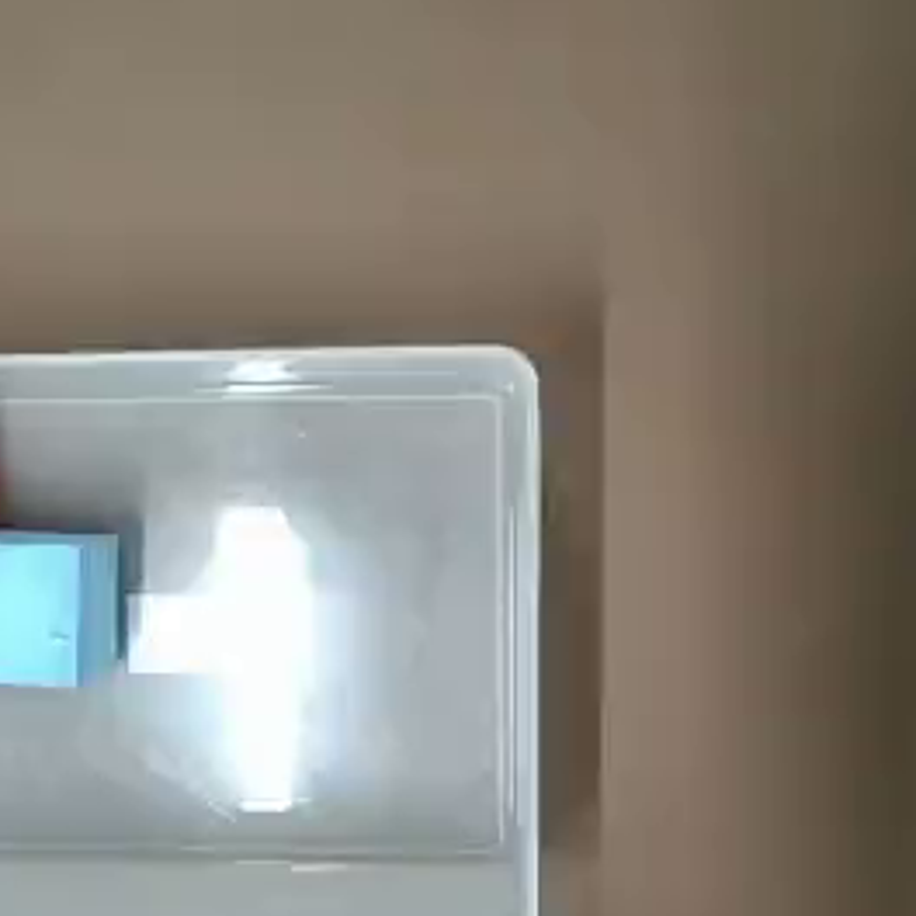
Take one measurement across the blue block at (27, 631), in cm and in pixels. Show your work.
Physical span ≈ 6.2 cm
Edges: (27, 536), (27, 685)
Span in the image = 685 − 536 = 149 px
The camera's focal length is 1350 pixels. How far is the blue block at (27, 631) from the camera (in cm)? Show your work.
Depth = focal length × physical span ÷ span in the image = 1350 × 6.2 ÷ 149 = 56.2 cm
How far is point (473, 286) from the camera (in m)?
0.588
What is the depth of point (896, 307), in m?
0.579
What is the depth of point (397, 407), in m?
0.597
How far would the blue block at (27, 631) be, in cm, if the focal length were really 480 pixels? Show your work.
Depth = focal length × physical span ÷ span in the image = 480 × 6.2 ÷ 149 = 20.0 cm
